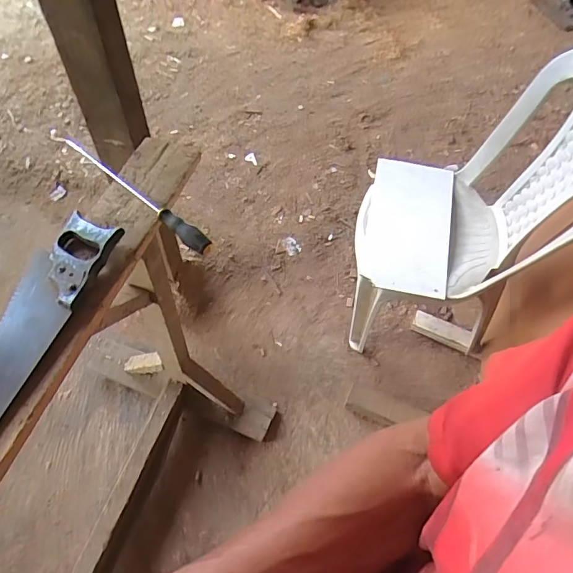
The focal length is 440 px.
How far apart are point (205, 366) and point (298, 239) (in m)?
0.606

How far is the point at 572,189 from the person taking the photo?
96.2 centimetres

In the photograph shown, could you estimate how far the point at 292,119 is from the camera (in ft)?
7.510

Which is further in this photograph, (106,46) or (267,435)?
(267,435)

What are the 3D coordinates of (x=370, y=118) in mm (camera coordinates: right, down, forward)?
(462, -925, 2442)

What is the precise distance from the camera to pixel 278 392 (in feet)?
4.664

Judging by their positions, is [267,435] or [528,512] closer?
[528,512]

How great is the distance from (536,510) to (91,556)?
1.180 meters

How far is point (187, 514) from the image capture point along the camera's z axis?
1.247 metres

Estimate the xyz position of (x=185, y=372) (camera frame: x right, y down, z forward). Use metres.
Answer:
(-0.279, 0.238, 1.221)

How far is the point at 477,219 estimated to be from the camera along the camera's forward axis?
127.0cm

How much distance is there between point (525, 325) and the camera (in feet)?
4.115

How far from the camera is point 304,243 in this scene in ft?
5.650

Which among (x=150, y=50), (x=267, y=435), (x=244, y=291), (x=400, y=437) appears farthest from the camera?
(x=150, y=50)

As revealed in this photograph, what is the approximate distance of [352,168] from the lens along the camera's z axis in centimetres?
200.7

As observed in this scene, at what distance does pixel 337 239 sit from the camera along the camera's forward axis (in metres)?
1.746

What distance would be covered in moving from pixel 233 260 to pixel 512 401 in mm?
1436

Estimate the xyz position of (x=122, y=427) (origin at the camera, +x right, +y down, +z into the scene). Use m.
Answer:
(-0.507, 0.436, 1.373)

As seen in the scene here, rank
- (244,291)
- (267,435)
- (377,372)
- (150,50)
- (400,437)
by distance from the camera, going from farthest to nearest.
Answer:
(150,50), (244,291), (377,372), (267,435), (400,437)

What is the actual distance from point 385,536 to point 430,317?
1.329m

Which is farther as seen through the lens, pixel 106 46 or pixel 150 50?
pixel 150 50

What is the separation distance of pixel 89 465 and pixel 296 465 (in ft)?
2.045

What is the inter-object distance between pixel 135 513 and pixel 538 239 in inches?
49.39
